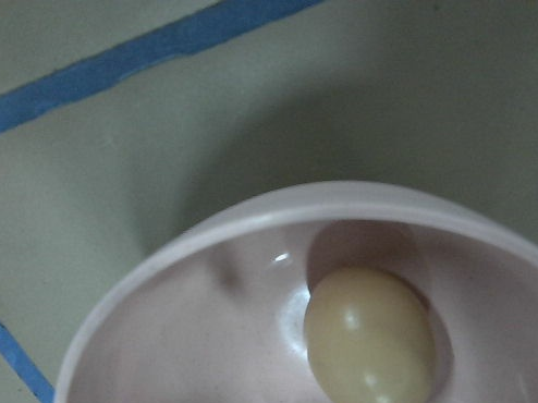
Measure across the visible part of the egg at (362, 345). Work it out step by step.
Real size ~ 4.2 cm
Edge pixels: (307, 354), (432, 335)
Size in the image = sqrt((432 - 307)**2 + (354 - 335)**2) = 126 px
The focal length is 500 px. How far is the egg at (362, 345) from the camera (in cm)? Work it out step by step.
Depth = focal length * real size / size in the image = 500 * 4.2 / 126 = 16.7 cm
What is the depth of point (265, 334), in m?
0.187
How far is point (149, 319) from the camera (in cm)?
15.3
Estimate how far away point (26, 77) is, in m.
0.153
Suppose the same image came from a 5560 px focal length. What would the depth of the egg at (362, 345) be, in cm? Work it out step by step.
Depth = focal length * real size / size in the image = 5560 * 4.2 / 126 = 185.3 cm
